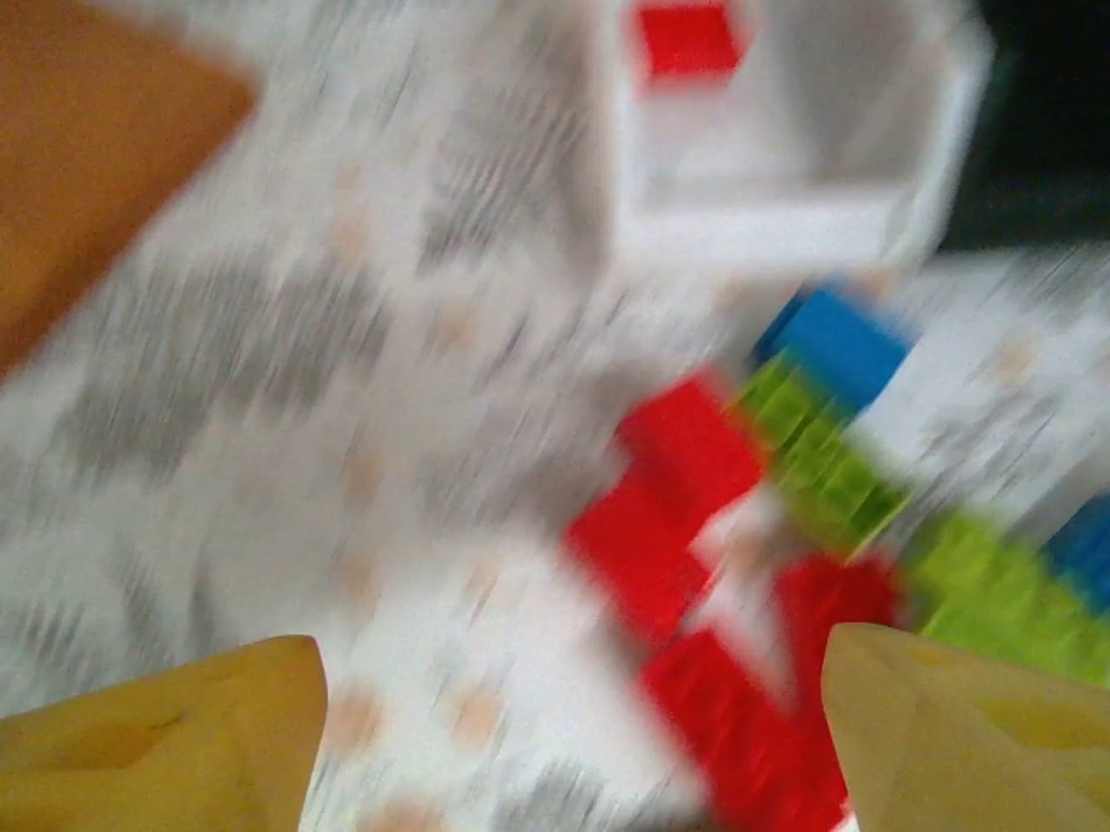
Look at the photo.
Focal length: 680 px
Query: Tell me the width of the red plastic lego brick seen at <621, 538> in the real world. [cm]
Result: 2.7 cm
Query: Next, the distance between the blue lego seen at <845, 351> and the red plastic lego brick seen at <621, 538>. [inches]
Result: I get 4.0 in.
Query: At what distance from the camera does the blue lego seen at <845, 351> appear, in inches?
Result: Its depth is about 9.0 in.
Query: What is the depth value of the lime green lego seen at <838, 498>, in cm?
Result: 22.3 cm, roughly.
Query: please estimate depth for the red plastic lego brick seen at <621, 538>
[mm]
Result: Depth: 200 mm.
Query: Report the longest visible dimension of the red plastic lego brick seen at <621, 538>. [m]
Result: It comes to about 0.041 m.
